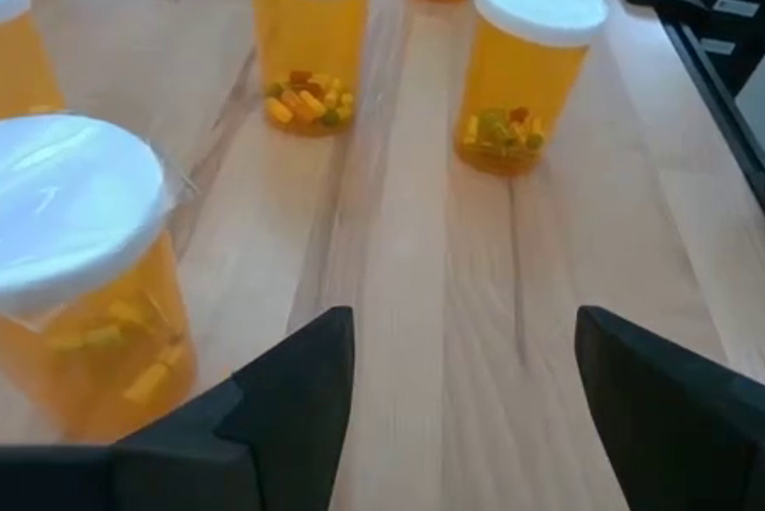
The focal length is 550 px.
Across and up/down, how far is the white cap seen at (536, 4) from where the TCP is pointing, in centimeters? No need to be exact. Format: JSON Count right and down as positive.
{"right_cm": 3, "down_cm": -7}
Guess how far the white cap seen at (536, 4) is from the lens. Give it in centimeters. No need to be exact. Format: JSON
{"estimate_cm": 18}
